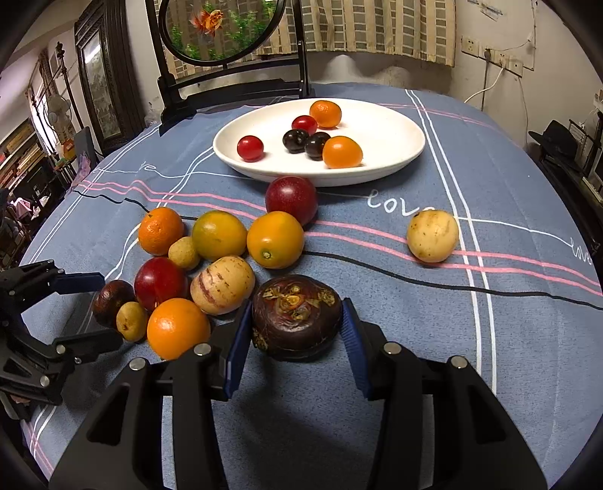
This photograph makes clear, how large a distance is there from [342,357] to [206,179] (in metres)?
0.232

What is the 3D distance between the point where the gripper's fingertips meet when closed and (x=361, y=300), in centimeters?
3.8

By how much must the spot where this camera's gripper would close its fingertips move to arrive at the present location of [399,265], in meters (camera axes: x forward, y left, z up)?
(0.021, -0.069, 0.023)

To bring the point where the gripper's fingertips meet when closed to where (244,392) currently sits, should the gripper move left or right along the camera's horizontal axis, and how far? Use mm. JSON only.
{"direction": "left", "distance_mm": 30}

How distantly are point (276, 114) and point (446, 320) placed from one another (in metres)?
0.351

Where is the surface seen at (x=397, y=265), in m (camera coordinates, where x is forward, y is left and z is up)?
(0.150, -0.069, -0.014)

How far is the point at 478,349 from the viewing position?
0.321 feet

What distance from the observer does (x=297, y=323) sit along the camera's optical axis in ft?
0.328

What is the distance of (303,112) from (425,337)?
13.72 inches

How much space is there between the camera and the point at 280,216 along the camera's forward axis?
145mm

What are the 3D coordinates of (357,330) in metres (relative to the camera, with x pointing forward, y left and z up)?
(0.090, -0.024, -0.035)

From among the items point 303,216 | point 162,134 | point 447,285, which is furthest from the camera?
point 162,134

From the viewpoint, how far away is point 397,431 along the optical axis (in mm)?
41

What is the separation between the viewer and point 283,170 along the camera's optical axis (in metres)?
0.173

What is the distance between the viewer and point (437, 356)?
10.4 cm

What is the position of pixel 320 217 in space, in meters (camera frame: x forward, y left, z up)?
(0.188, -0.018, 0.024)

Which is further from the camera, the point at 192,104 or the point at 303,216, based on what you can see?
the point at 192,104

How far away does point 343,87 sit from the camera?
0.457 meters

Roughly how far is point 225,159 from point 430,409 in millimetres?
249

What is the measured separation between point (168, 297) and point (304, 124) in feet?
0.807

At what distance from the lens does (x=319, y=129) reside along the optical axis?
0.979 ft

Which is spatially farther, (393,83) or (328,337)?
(393,83)

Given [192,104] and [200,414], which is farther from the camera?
[192,104]

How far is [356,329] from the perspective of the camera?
9.1 centimetres

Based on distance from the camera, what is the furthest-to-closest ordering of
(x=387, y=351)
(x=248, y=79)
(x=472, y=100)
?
(x=248, y=79) > (x=472, y=100) > (x=387, y=351)

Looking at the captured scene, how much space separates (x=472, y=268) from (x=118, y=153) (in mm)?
650

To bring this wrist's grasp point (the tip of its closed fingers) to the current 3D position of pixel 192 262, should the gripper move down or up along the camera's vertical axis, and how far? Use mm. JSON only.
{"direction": "up", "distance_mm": 24}
